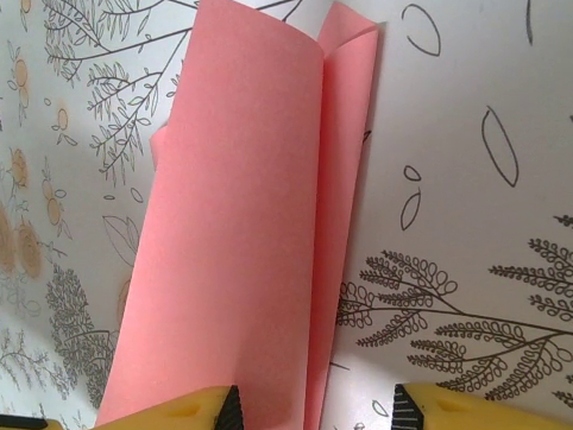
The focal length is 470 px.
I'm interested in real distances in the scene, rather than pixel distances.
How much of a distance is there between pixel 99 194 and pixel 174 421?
4.57 inches

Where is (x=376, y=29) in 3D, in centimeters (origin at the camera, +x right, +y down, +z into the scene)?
(1.7, -3.4, 8.6)

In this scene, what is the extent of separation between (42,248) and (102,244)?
0.205 feet

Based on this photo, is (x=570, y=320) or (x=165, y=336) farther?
(x=165, y=336)

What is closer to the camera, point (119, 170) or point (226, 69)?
point (226, 69)

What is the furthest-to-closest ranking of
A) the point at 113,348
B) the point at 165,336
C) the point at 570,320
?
1. the point at 113,348
2. the point at 165,336
3. the point at 570,320

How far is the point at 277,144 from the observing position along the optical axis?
87 mm

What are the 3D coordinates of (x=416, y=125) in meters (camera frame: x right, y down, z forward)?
(0.023, -0.016, 0.083)

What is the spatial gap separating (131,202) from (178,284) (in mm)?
77

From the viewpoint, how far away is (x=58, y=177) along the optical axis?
0.194 meters

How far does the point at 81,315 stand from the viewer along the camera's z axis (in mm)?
198

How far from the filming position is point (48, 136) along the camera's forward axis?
196 millimetres

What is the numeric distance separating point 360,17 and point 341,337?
0.066 m

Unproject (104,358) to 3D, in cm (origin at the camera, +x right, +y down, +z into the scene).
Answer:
(-7.4, 5.8, 18.9)

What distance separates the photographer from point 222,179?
8.6cm

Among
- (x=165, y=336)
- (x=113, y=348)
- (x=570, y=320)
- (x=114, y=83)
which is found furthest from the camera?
(x=113, y=348)

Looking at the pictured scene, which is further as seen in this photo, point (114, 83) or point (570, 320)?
point (114, 83)

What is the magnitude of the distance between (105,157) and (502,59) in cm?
13.4

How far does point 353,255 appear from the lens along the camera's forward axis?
96 millimetres

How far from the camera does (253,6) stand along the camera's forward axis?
0.107 metres

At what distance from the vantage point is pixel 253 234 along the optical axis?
8.8 cm

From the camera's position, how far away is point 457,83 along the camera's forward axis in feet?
0.252

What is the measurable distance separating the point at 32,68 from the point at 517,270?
0.660ft
